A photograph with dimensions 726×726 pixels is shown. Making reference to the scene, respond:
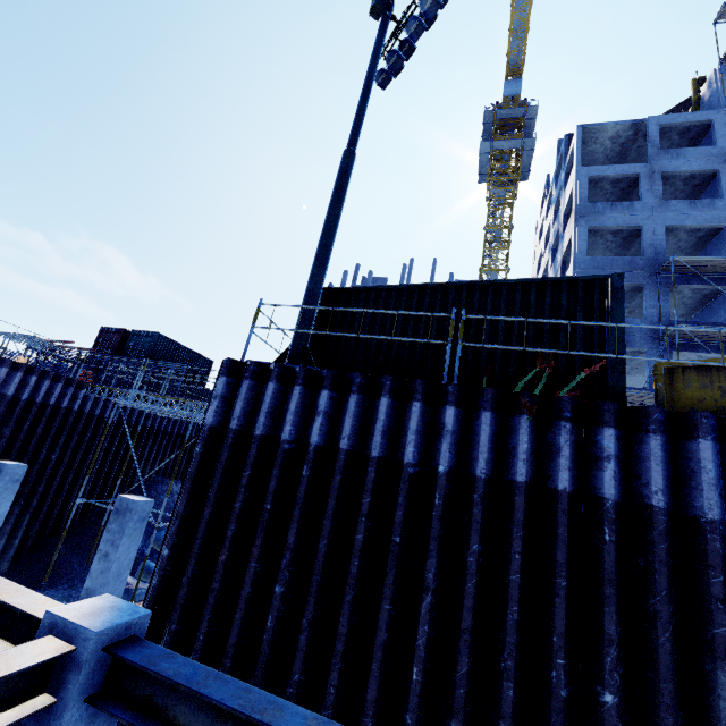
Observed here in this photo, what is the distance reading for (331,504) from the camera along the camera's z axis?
5266 mm

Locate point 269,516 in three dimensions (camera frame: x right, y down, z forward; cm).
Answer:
(-141, 231, 546)

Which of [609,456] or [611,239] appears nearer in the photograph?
[609,456]

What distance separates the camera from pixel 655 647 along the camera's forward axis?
3898mm

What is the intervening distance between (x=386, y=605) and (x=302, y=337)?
4.70 metres

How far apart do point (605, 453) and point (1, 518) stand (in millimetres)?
15303

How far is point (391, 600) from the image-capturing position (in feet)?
15.3

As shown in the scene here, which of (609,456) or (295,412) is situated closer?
(609,456)

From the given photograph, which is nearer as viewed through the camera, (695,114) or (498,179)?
(695,114)

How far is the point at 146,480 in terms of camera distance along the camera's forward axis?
64.6 feet

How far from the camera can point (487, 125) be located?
41938 millimetres

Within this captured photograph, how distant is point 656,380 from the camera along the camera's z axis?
7125 mm

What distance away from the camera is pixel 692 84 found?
83.4ft

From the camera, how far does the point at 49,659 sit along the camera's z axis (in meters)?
2.81

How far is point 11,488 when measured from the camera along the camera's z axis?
424 inches

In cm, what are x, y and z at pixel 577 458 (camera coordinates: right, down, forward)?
(282, 126, 476)

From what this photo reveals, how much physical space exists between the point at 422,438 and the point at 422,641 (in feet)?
8.10

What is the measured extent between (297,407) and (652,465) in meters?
4.88

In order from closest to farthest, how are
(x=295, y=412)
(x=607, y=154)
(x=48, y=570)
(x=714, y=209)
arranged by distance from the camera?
(x=295, y=412) → (x=48, y=570) → (x=714, y=209) → (x=607, y=154)

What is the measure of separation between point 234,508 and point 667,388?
815cm

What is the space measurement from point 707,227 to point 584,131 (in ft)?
34.7

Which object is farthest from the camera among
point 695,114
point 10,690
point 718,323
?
point 695,114

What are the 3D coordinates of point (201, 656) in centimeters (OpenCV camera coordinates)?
(-225, 408, 505)
